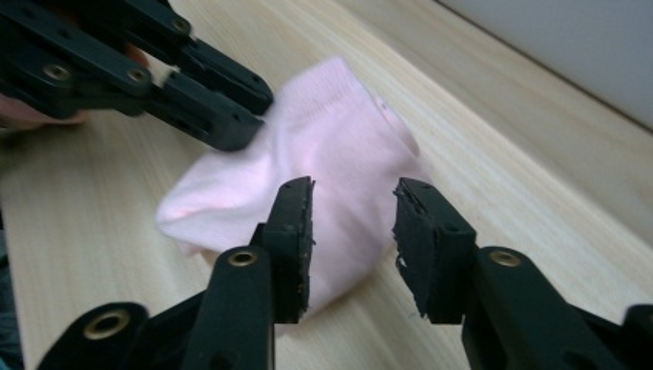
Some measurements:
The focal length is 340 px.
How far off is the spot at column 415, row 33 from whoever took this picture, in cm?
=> Around 18.7 centimeters.
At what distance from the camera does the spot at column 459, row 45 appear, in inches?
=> The spot at column 459, row 45 sits about 7.0 inches away.
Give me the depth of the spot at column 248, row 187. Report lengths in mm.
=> It's 114 millimeters away.
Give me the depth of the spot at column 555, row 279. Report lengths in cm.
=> 12.1 centimeters or so.
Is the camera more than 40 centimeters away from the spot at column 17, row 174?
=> No.
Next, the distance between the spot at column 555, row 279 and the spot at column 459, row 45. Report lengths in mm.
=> roughly 123 millimeters
